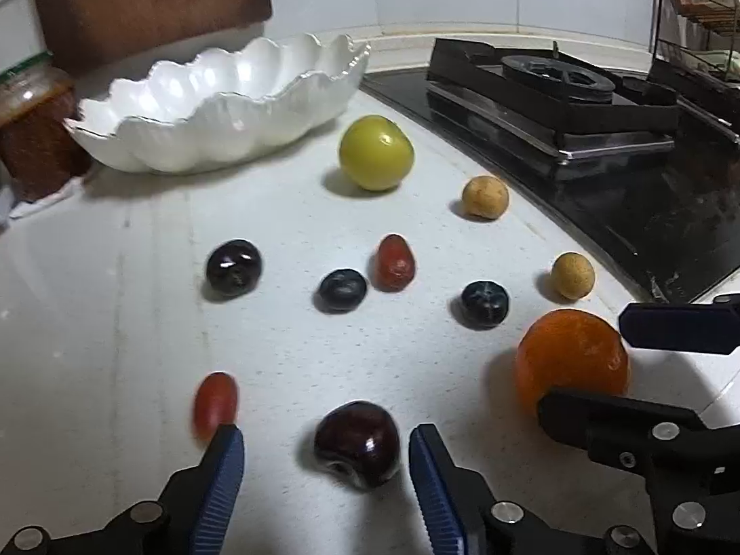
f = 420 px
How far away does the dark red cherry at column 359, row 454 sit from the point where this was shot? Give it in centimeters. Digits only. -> 12.4
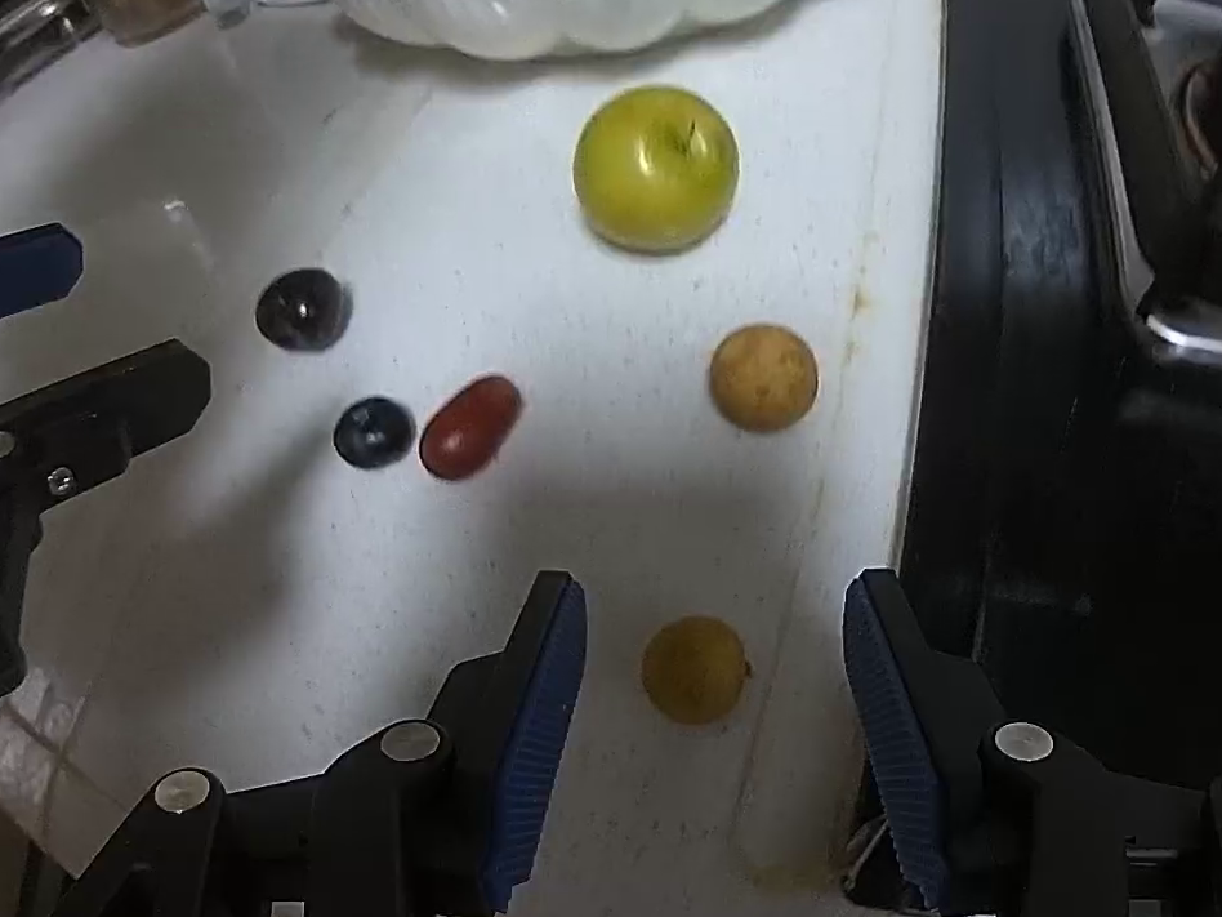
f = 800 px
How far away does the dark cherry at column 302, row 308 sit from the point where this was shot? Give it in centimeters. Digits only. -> 22.1
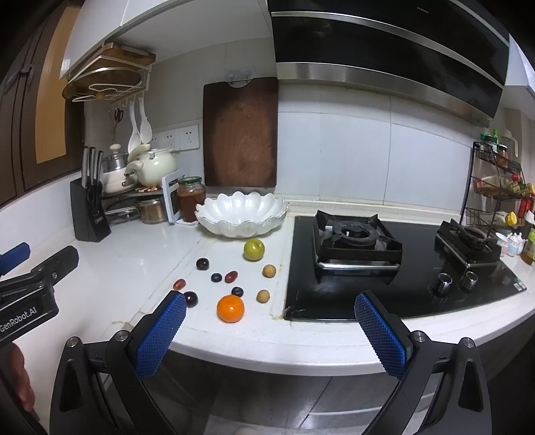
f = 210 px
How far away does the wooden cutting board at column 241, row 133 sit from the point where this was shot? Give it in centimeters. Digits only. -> 64.3
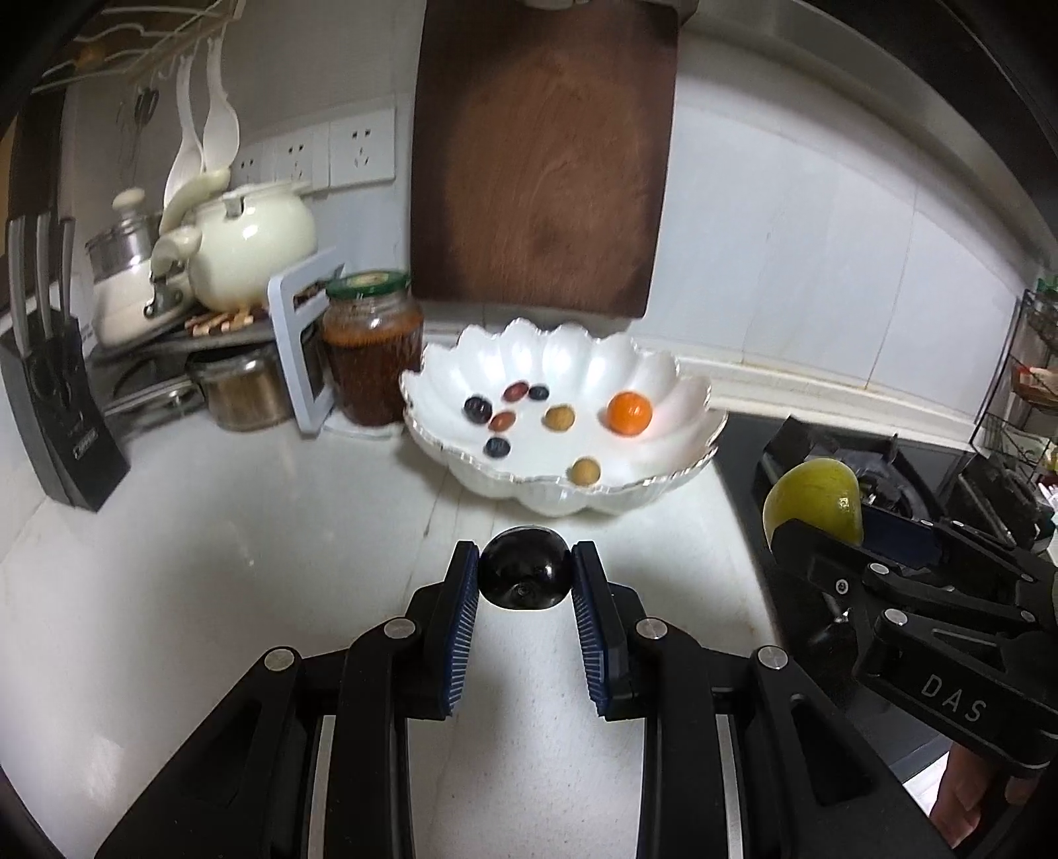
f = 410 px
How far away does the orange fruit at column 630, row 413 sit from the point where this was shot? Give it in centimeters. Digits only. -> 38.0
